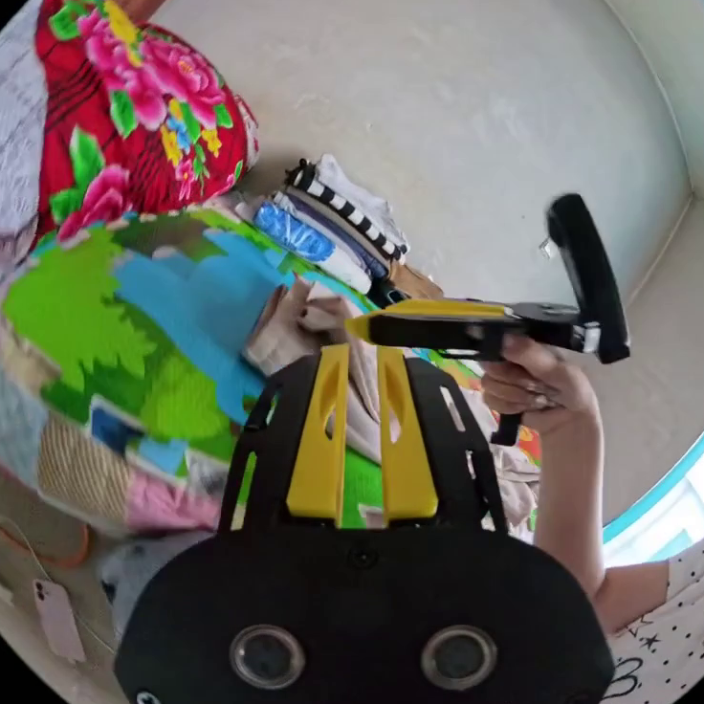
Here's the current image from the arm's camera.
- camera to the surface at column 267, row 135 distance pls
Give it in centimetres. No need to be exact. Number only.
= 77
- camera to the surface at column 310, row 235 distance pls
Give it in centimetres. No need to be exact. Number only.
= 68
- camera to the surface at column 311, row 507 distance pls
Give it in centimetres. No need to be exact. Number only.
= 6
- camera to the surface at column 148, row 189 distance pls
Give it in centimetres. No need to be exact. Number only.
= 28
- camera to the surface at column 509, row 225 distance pls
Give it in centimetres. No need to be exact. Number only.
= 105
